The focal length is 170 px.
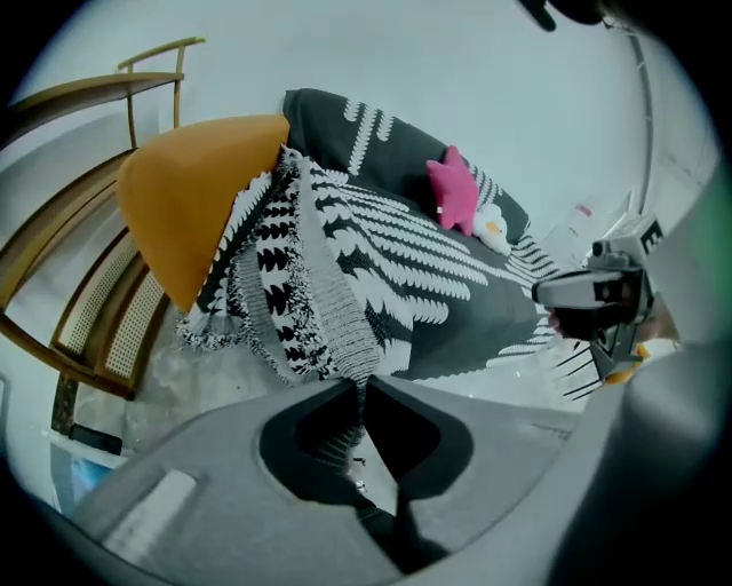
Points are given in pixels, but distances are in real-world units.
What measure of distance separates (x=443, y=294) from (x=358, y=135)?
60.0cm

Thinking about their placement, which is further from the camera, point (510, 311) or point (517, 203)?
point (517, 203)

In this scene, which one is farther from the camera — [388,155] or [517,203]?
[517,203]

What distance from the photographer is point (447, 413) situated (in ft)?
0.196

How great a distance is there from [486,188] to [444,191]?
1.340ft

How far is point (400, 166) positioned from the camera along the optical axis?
58.5cm

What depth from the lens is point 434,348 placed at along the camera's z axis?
1.216ft

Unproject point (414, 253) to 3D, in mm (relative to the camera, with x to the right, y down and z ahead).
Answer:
(107, -82, 371)

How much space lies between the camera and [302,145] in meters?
0.434

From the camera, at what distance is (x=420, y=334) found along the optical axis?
0.335m

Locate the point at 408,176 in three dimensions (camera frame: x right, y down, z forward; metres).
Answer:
(0.171, -0.458, 0.614)

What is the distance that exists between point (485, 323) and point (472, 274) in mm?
141

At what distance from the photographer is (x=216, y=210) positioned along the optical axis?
0.175 meters

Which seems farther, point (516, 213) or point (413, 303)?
point (516, 213)

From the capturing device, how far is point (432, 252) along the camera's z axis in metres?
0.415

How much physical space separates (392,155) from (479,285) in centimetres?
55.5

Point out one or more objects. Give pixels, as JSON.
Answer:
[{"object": "band", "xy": [334, 316]}]

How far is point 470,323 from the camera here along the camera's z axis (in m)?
0.384
